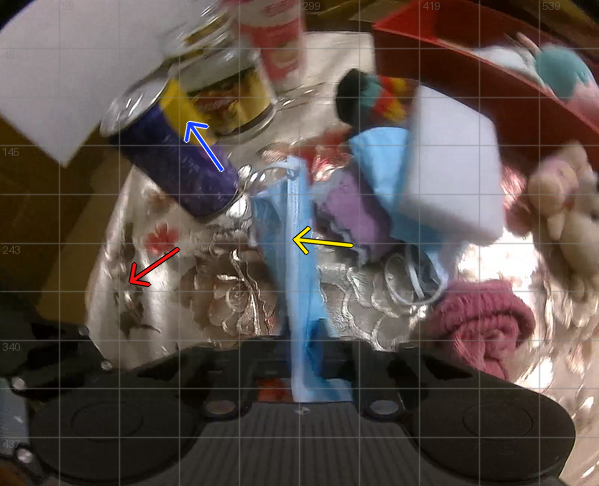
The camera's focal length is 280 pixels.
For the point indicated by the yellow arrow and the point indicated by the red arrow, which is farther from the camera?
the point indicated by the red arrow
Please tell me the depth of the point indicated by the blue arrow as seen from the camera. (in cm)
roughly 14.5cm
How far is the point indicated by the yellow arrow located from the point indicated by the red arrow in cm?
roughly 16.4cm
